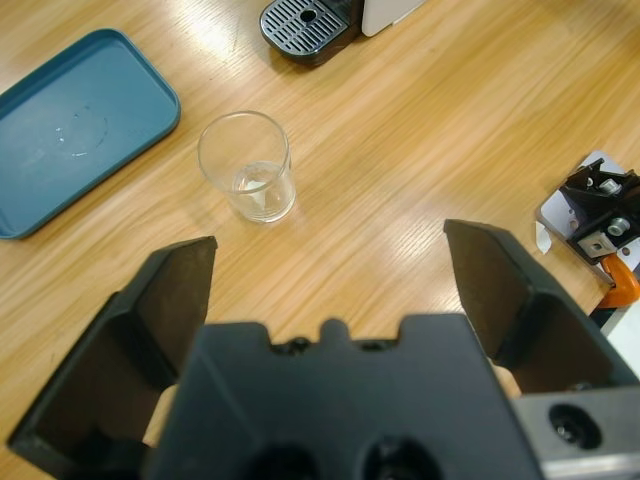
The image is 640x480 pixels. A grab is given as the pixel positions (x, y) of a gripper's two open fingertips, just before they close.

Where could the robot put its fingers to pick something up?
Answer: [[204, 186], [296, 146]]

